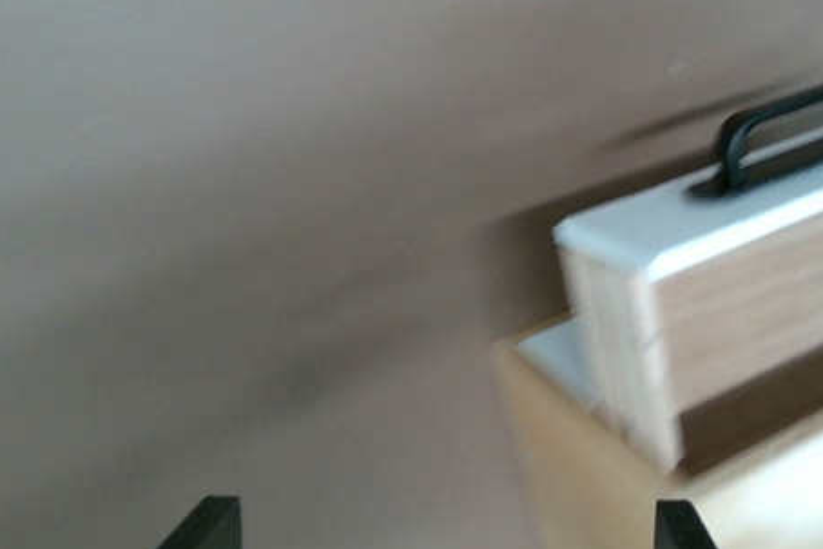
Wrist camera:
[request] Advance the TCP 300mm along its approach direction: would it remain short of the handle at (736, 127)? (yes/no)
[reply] No
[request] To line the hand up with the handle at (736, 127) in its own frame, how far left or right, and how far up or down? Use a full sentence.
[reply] To line the gripper up with the handle at (736, 127) in its own frame, it should move 0.130m to the right and 0.106m up.
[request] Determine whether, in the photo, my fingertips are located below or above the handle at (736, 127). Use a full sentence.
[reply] The fingertips appear below the handle at (736, 127) in the photo.
